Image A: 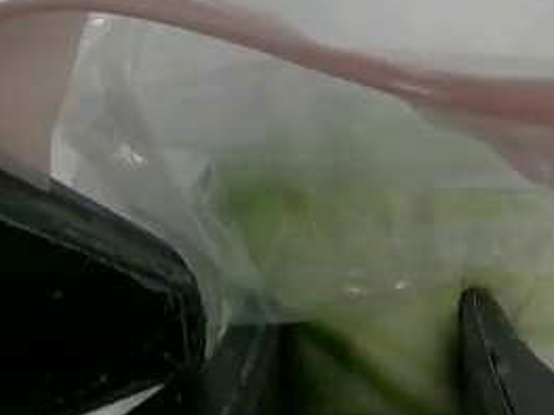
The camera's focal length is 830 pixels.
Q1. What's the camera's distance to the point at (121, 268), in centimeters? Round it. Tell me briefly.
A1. The point at (121, 268) sits 9 cm from the camera.

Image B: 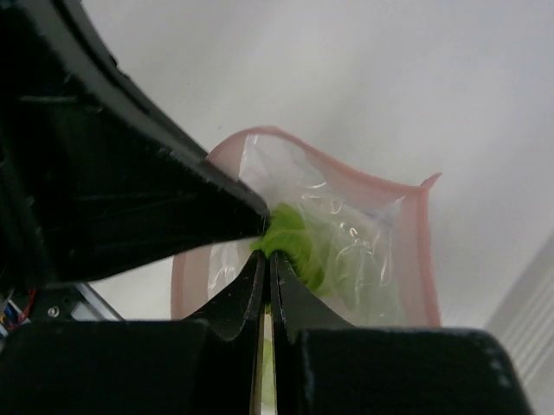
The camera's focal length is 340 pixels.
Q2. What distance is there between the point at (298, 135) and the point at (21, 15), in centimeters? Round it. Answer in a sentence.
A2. Measured in 3D, the distance from the point at (298, 135) to the point at (21, 15) is 36 cm.

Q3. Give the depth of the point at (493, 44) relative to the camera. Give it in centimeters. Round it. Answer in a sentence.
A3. From the lens, the point at (493, 44) is about 38 cm away.

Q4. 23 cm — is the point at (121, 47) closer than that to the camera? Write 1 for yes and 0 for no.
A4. 0

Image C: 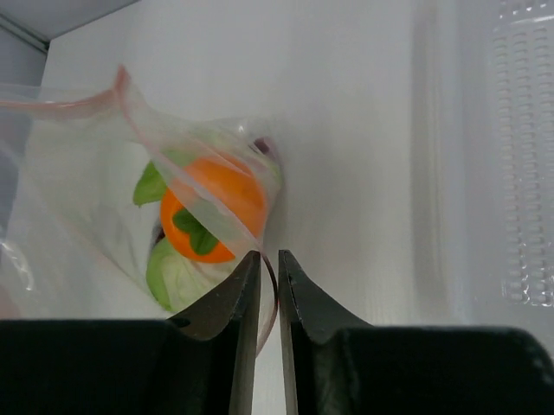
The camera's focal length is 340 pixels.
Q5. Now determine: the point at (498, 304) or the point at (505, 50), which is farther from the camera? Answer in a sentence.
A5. Of the two, the point at (498, 304) and the point at (505, 50), the farther is the point at (505, 50).

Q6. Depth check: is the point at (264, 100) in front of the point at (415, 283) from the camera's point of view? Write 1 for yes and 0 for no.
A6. 0

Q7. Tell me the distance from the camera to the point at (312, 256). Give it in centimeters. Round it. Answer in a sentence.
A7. From where the picture was taken, the point at (312, 256) is about 37 cm away.

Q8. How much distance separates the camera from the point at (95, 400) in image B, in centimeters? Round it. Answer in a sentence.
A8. The estimated depth of the point at (95, 400) in image B from the camera is 3 cm.

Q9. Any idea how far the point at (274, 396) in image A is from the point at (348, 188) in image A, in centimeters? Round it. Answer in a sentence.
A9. The point at (274, 396) in image A and the point at (348, 188) in image A are 5 cm apart.

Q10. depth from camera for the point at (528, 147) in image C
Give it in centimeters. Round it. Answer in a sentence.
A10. From the lens, the point at (528, 147) in image C is about 30 cm away.

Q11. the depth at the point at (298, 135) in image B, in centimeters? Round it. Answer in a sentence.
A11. The point at (298, 135) in image B lies at roughly 42 cm from the camera.

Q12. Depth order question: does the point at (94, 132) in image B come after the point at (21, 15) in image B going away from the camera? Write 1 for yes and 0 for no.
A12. 1

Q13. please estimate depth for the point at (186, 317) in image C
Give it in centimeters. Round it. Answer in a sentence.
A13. The point at (186, 317) in image C is at a depth of 8 cm.

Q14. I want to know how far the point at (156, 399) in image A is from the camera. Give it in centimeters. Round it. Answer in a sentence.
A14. The camera sees the point at (156, 399) in image A at a depth of 10 cm.

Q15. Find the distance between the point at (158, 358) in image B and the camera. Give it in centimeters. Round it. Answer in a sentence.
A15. Along the camera's viewing axis, the point at (158, 358) in image B is 3 cm out.

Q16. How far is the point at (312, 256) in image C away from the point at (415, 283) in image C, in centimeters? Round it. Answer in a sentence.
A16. Between the point at (312, 256) in image C and the point at (415, 283) in image C, the distance is 10 cm.

